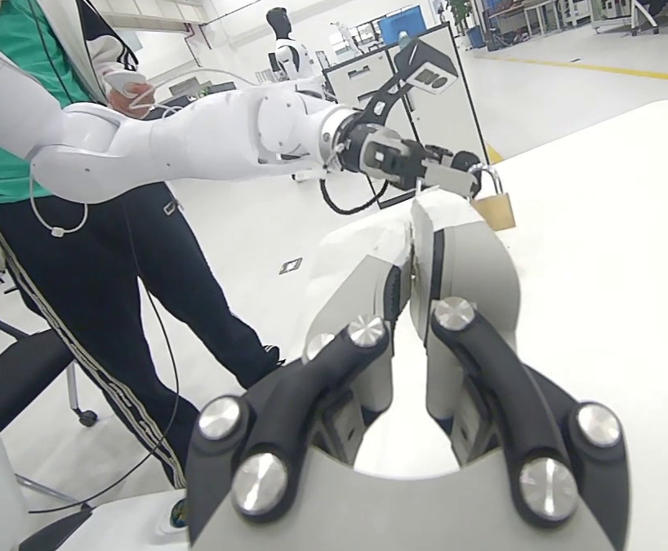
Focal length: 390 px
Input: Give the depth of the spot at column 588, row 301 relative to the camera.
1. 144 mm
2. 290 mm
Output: 2.
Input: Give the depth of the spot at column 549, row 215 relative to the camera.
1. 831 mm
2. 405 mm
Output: 2.
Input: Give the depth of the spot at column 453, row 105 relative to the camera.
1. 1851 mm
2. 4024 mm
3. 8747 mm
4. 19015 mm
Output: 1.
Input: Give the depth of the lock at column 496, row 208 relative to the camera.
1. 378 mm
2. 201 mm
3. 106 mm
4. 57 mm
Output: 1.
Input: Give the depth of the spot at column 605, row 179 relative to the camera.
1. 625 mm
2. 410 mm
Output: 2.
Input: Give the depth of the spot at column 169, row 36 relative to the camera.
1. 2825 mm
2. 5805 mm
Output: 2.
